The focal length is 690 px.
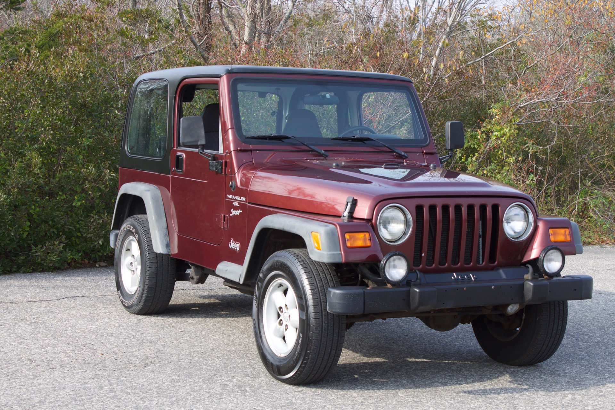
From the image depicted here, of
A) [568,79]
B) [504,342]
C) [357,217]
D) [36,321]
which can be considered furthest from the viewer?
[568,79]

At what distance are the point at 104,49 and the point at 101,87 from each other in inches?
53.1

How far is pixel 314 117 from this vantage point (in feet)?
16.8

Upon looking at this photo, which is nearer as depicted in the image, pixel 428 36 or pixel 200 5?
pixel 428 36

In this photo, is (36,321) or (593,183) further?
(593,183)

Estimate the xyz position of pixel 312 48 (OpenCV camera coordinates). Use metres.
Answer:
(0.11, -3.49, 15.29)

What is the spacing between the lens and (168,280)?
576cm

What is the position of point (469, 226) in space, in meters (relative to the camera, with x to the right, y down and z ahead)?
(0.96, 0.13, 4.09)

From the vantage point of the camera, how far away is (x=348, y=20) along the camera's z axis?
14.1 metres

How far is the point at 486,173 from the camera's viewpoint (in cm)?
1138

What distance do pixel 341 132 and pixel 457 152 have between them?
6859mm

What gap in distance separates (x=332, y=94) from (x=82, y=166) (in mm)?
4566

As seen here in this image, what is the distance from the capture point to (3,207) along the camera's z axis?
771 centimetres

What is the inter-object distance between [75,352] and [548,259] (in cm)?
320

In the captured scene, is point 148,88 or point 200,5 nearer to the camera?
point 148,88

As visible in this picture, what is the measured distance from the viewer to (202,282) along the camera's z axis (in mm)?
5824

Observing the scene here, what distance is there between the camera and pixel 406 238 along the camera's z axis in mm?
3859

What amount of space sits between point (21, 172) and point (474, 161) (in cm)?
704

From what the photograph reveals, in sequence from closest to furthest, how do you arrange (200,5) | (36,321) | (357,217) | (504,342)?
(357,217) < (504,342) < (36,321) < (200,5)

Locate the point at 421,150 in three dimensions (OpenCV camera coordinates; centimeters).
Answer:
(89, -43, 536)

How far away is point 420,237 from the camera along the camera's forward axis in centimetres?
395

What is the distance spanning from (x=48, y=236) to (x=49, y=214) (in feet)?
0.96

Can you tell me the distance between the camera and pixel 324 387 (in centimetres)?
410
